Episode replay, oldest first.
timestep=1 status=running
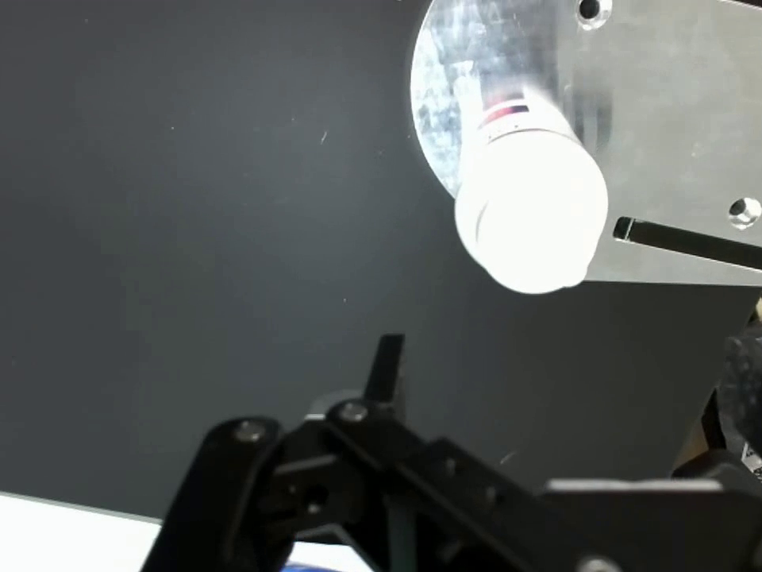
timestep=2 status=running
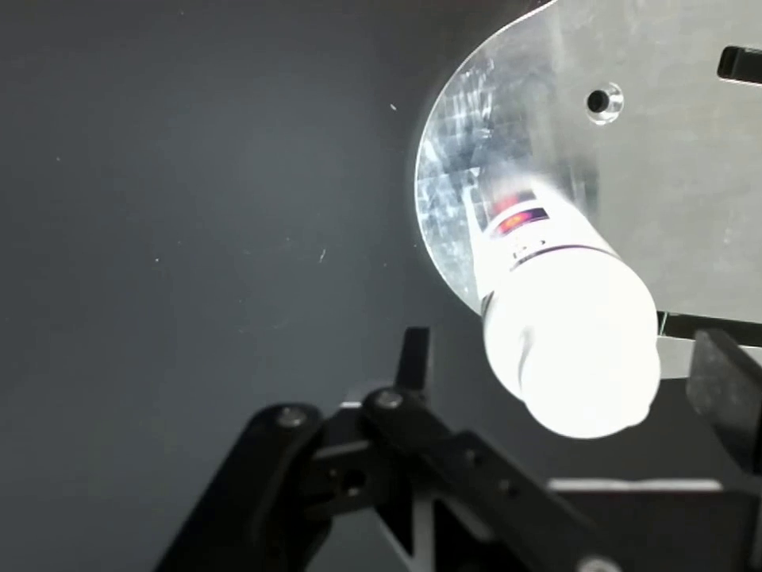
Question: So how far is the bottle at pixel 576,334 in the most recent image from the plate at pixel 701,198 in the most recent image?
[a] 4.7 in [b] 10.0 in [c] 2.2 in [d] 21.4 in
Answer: a

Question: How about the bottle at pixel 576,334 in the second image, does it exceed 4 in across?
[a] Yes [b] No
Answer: b

